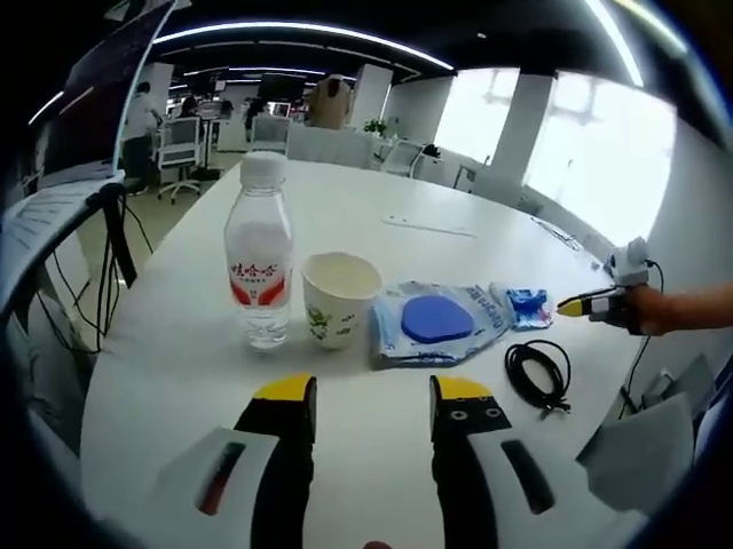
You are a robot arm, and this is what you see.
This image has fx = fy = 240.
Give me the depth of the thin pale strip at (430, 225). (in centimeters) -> Approx. 61.6 cm
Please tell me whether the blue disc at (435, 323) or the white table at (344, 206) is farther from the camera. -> The white table
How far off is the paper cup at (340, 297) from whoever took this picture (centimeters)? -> Approx. 18.9 cm
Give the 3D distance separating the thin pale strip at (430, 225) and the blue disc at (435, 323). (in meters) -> Approx. 0.378 m
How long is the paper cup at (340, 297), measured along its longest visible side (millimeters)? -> Approx. 97 mm
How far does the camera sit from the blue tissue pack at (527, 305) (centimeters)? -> Approx. 36.8 cm
